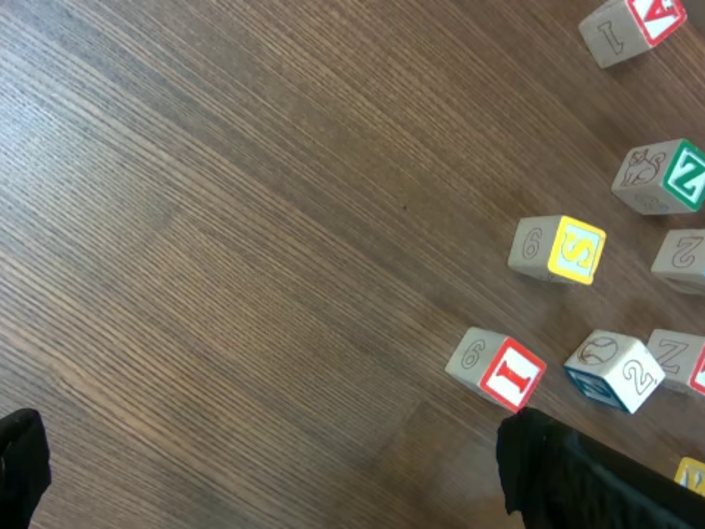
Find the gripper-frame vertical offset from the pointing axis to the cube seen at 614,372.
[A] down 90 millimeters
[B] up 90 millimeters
[A] down 90 millimeters
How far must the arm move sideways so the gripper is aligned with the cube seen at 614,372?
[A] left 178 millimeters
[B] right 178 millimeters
[B] right 178 millimeters
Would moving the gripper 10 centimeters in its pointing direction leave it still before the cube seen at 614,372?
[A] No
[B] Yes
[B] Yes
